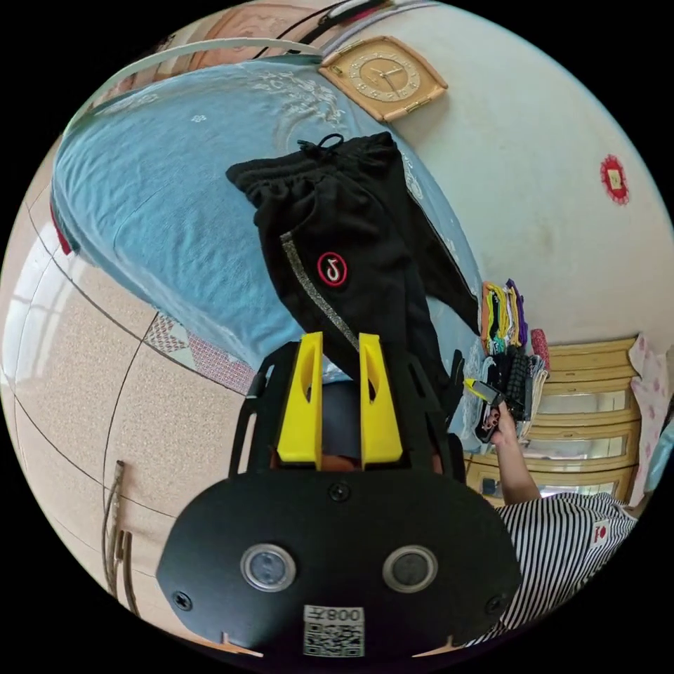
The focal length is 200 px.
Tell me how far into the scene the surface at (444, 206) sits, measured from the camera.
849 mm.
Which sits in front relative to the camera, the surface at (201, 411) or the surface at (397, 300)?
The surface at (397, 300).
Determine whether the surface at (373, 241) or the surface at (444, 178) is closer to the camera.
The surface at (373, 241).
At what distance from the camera does the surface at (451, 318) appear?
721 mm.
Give me the depth of the surface at (406, 291).
468 mm.
If you measured straight from the surface at (444, 178) to the surface at (373, 241) with a ruler, what would you get?
1001 mm.
